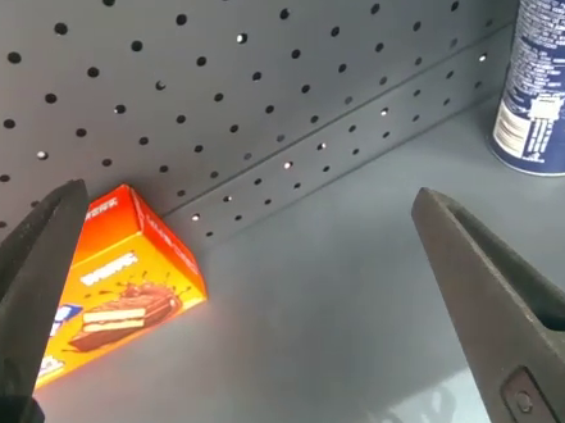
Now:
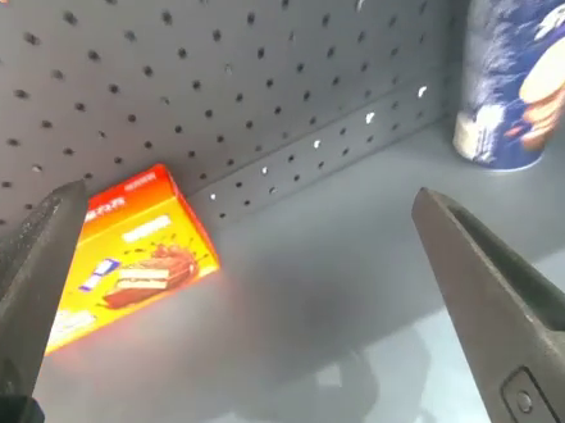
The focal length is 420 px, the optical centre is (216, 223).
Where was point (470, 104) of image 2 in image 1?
[521, 91]
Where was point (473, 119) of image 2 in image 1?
[524, 111]
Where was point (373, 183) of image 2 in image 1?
[390, 190]
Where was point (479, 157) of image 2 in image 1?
[527, 157]
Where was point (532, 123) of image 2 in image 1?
out of view
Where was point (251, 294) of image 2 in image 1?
[244, 332]
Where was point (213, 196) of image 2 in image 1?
[194, 217]
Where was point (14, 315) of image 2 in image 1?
on the gripper
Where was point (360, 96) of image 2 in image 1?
[373, 85]
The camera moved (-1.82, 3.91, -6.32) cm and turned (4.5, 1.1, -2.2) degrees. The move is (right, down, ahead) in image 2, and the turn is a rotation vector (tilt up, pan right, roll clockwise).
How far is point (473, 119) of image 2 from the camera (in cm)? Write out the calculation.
Same point in image 1: (524, 111)
Lens distortion: small
With the camera's turn undone = (524, 111) rotated by (-4.5, -1.1, 2.2) degrees = (510, 158)
Disparity in y = 158 - 119 = 39 px
Pixels from centre = 158 - 223 = -65 px
Depth = (focal length × move down - pixels from centre × move ahead) / disparity = (420 × 3.91 - (-65) × (-6.32)) / 39 = (1642.2 - 410.8) / 39 = 1231.4 / 39 = 31.6 cm
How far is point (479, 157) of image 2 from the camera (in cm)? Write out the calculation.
Same point in image 1: (527, 157)
Lens distortion: small
With the camera's turn undone = (527, 157) rotated by (-4.5, -1.1, 2.2) degrees = (514, 203)
Disparity in y = 203 - 157 = 46 px
Pixels from centre = 203 - 223 = -20 px
Depth = (focal length × move down - pixels from centre × move ahead) / disparity = (420 × 3.91 - (-20) × (-6.32)) / 46 = (1642.2 - 126.4) / 46 = 1515.8 / 46 = 33.0 cm
